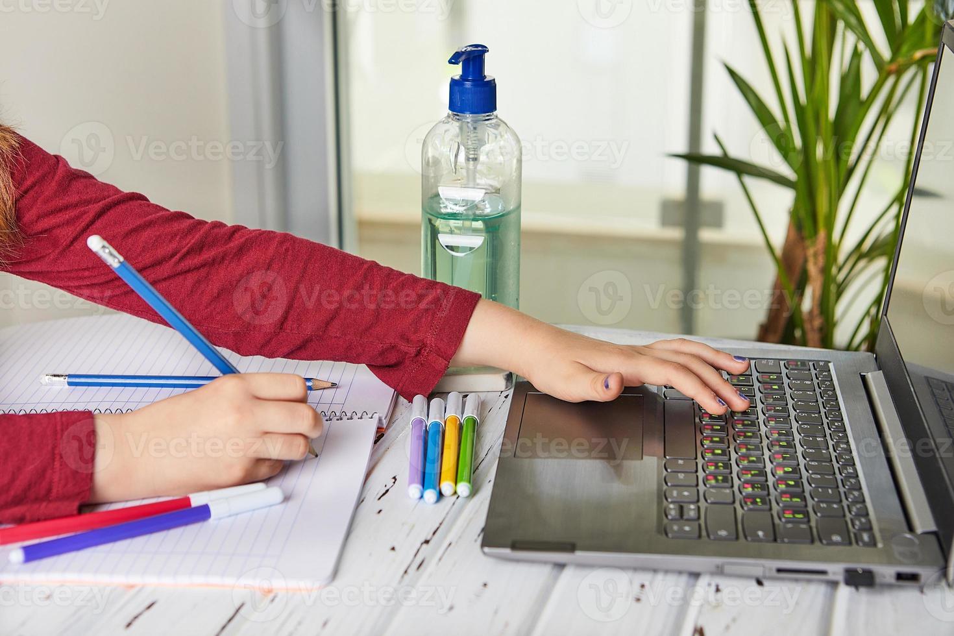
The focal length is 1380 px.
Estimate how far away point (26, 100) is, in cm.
117.9
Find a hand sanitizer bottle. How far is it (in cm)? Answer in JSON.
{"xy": [472, 189], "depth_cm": 95.9}
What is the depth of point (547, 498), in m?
0.752
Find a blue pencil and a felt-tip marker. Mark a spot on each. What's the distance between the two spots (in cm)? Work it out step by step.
Blue pencil: pixel (149, 381), depth ≈ 89.0 cm
Felt-tip marker: pixel (433, 451), depth ≈ 81.0 cm
Gap across the image ≈ 18.9 cm
Depth gap = 89.0 - 81.0 = 8.0 cm
Straight-line distance = √(gap across the image² + depth gap²) = √(18.9² + 8.0²) = 20.5 cm
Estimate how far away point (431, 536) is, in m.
0.748
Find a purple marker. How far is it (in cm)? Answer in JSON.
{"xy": [417, 447], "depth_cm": 81.1}
